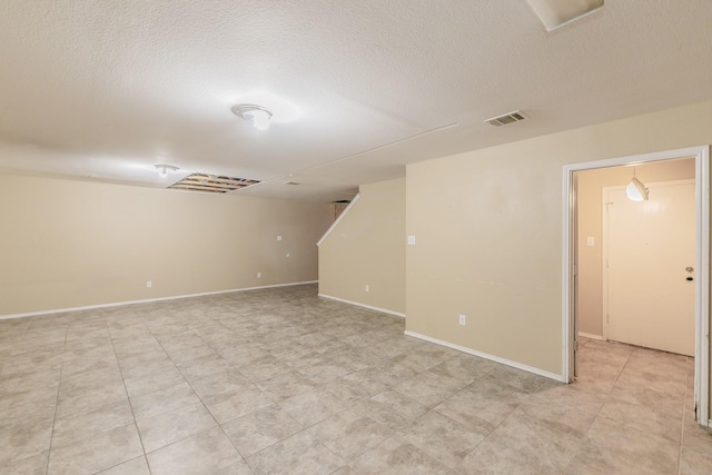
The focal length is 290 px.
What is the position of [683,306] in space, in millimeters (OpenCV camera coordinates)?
(3972, 836, 3527)

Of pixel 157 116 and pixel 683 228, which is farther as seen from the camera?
pixel 683 228

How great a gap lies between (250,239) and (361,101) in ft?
21.2

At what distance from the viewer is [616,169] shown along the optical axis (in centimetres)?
402

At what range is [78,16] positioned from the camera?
1371 millimetres

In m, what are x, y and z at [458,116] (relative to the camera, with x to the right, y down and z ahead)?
(0.90, -1.06, 2.54)

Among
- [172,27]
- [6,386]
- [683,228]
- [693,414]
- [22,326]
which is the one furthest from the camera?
[22,326]

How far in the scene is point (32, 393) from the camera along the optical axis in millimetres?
2680

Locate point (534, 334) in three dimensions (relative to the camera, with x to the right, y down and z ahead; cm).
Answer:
(190, 103, 310)

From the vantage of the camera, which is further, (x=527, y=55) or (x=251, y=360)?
(x=251, y=360)

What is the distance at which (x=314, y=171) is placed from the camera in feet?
15.8

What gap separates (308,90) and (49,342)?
4.93 m

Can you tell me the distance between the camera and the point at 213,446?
79.0 inches

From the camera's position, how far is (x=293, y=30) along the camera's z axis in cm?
146

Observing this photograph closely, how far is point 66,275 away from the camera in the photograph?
547 cm

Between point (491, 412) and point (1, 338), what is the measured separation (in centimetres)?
630

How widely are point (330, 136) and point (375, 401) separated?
2.60 meters

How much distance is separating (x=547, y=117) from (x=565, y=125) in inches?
13.5

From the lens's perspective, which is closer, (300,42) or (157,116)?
(300,42)

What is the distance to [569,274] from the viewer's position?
9.45 ft

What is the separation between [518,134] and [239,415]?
3.66m

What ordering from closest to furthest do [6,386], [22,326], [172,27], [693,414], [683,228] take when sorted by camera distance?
[172,27], [693,414], [6,386], [683,228], [22,326]

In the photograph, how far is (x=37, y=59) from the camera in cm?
170
